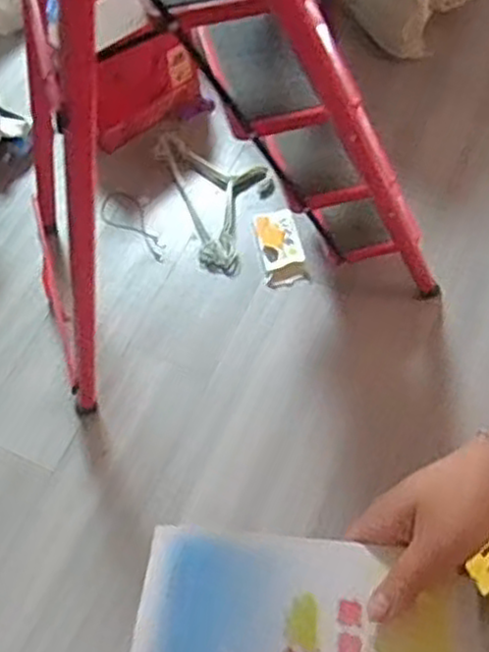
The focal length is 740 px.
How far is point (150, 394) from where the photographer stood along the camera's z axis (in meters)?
1.643

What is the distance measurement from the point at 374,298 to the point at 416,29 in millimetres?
719

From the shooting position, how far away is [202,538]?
18.72 inches

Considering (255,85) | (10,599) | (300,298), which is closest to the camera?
(255,85)

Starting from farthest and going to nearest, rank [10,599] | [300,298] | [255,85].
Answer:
1. [300,298]
2. [10,599]
3. [255,85]

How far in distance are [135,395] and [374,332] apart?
0.547 m

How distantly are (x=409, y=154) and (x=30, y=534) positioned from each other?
3.853 ft

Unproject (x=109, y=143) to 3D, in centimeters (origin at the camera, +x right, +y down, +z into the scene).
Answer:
(-33.2, -45.0, 180.8)

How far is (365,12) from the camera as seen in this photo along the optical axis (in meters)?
1.936

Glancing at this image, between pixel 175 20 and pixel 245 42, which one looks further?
pixel 245 42

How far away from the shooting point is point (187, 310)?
1.688 meters

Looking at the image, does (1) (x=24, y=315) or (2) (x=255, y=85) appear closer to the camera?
(2) (x=255, y=85)

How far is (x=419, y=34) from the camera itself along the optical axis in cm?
185.3

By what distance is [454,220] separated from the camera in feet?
5.582

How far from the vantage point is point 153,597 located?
0.464 m

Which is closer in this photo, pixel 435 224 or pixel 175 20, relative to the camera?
pixel 175 20

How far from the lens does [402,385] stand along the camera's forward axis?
1.656 meters

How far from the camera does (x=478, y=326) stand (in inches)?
64.64

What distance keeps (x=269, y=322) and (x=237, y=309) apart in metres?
0.079

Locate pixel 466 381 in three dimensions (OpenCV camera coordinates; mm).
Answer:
(492, 121, 1637)

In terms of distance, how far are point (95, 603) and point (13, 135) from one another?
1.061 metres

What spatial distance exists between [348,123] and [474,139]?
82.4 cm

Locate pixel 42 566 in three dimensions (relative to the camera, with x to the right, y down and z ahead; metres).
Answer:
(-0.397, 0.470, 1.551)
